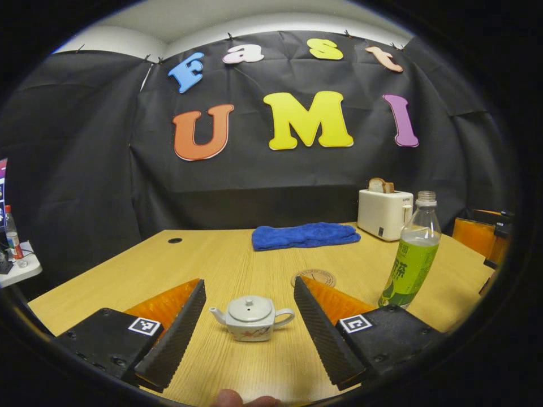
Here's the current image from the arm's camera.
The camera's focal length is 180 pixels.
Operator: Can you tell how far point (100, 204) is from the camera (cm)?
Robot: 51.3 centimeters
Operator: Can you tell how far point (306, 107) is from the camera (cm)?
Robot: 65.7 centimeters
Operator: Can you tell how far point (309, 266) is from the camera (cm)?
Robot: 37.4 centimeters
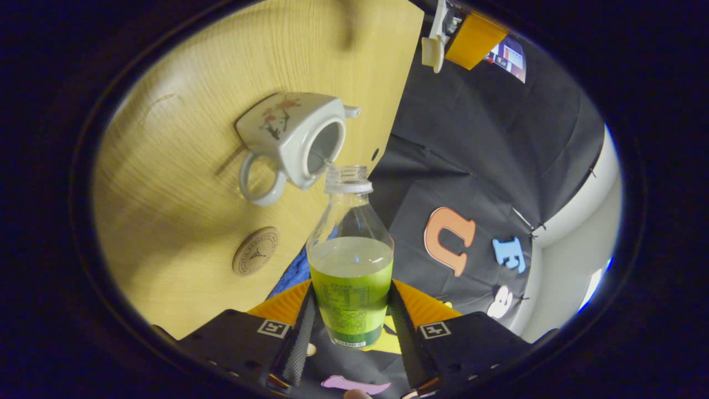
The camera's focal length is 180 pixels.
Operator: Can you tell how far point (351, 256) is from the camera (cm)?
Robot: 9.8 centimeters
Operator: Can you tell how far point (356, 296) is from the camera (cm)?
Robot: 10.0 centimeters
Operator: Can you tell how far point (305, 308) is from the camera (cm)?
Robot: 9.1 centimeters
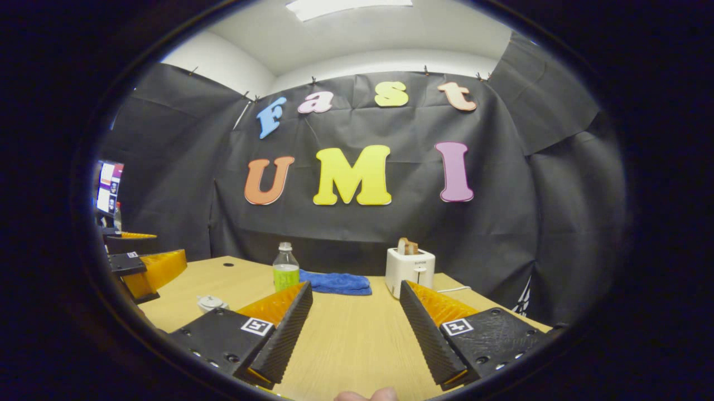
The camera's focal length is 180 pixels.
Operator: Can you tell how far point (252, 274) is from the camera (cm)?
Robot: 61.6 centimeters
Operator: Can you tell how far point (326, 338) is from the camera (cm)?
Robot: 27.0 centimeters
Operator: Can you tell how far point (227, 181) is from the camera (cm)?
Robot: 97.3 centimeters
